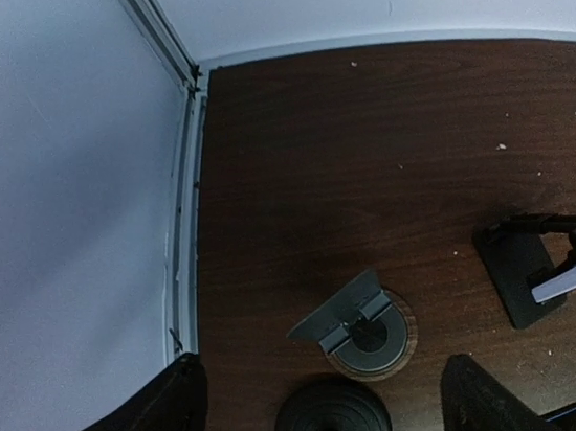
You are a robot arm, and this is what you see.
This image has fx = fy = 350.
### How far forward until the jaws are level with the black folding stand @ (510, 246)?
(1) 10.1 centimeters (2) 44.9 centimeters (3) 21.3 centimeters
3

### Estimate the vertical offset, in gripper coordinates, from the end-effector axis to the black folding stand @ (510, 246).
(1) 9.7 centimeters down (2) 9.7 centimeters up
1

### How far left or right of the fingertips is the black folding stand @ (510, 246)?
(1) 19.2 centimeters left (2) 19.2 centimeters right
2

